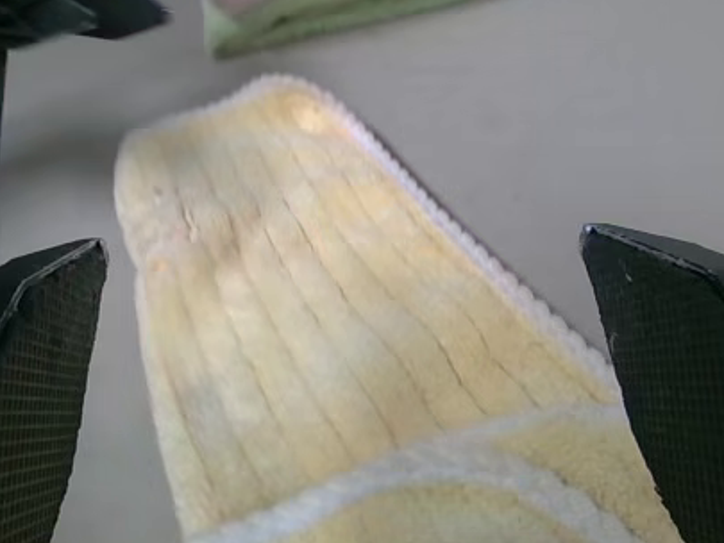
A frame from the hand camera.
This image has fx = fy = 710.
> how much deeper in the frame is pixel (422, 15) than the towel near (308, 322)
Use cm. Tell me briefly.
18.7cm more distance.
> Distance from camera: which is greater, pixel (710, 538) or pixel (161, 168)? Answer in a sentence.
Pixel (161, 168) is further away.
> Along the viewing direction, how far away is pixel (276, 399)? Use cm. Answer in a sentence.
I'd estimate 21.3cm.
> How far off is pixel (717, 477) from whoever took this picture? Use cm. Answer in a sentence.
Its depth is about 7.7cm.
